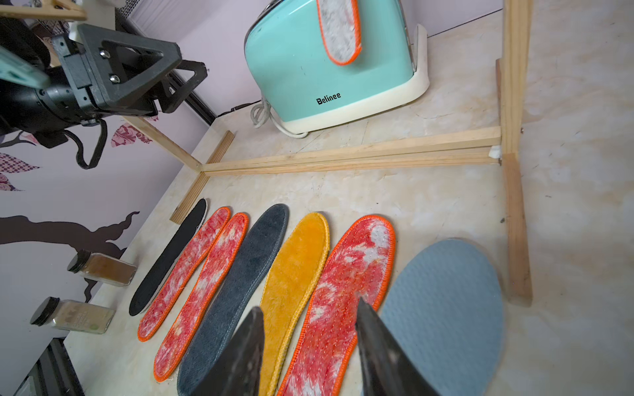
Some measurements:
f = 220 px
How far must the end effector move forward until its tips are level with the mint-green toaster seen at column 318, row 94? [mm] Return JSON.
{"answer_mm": 333}
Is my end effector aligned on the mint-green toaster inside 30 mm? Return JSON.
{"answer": false}
